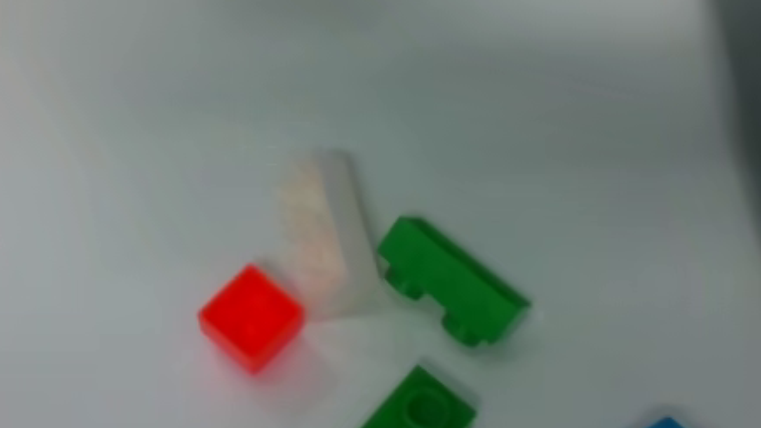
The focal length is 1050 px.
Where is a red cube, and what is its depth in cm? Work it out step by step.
Position in the image: (251, 319)
Edge pixels: (222, 348), (284, 287)
Apparent size = √((284 - 222)² + (348 - 287)²) = 87 px
Actual size ≈ 1.8 cm
Depth = focal length · actual size / apparent size = 1050 · 1.8 / 87 = 21.7 cm
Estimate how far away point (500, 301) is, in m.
0.220
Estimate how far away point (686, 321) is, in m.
0.229
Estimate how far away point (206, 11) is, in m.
0.263
